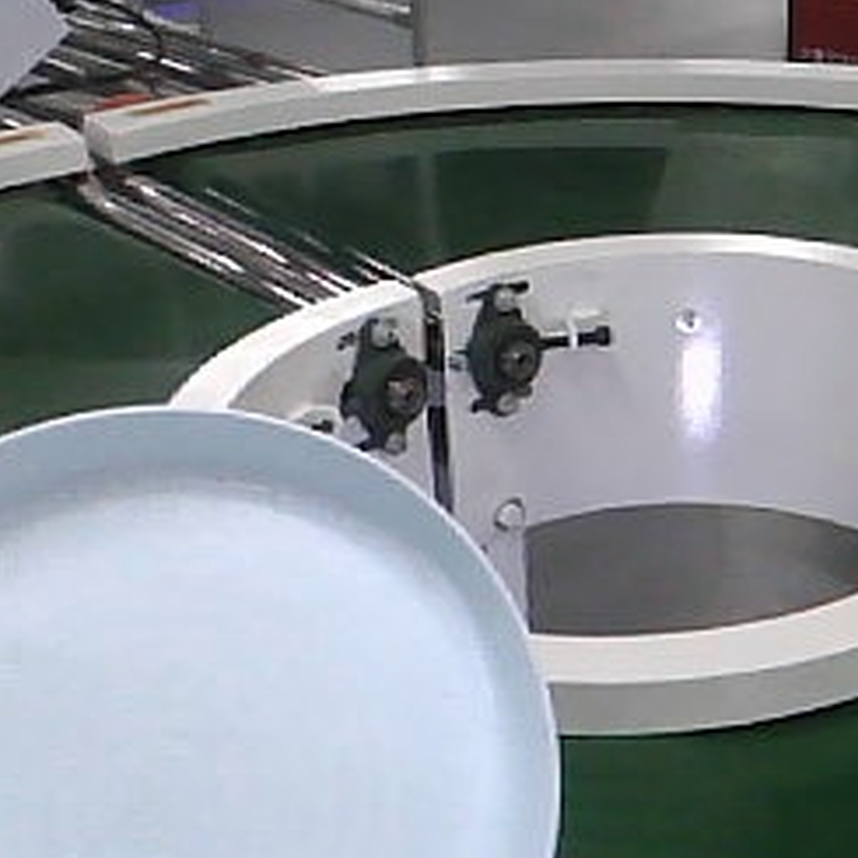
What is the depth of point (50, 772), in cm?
40.7
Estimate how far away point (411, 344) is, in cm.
127.8
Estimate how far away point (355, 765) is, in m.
0.416
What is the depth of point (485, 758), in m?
0.421
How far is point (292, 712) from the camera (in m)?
0.418
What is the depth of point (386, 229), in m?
1.507
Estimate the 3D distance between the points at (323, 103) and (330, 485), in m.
1.412
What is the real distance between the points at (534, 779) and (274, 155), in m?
1.417
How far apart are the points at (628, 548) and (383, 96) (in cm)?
93.5
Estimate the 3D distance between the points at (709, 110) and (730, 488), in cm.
56.1
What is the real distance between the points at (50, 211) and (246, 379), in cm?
58.9
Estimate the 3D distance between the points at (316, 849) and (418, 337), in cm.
90.1
